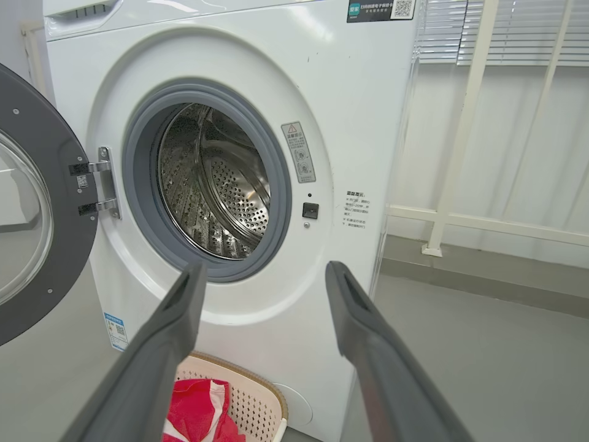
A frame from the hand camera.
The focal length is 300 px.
Question: In this picture, how far from the camera is the white railing located at 478,221? (in cm) Just the number.
Answer: 126.7

Question: How far off is the red clothes located at 196,411 from whoever took this picture? (in cm) Just the number.
Answer: 53.3

Question: I'd like to know the distance between the cream basket located at 257,393 and the red clothes located at 196,411. (in cm) Just the number.
Answer: 12.8

Question: Report the depth value at the white washing machine located at 355,92. (in cm) Just the number.
Answer: 36.5

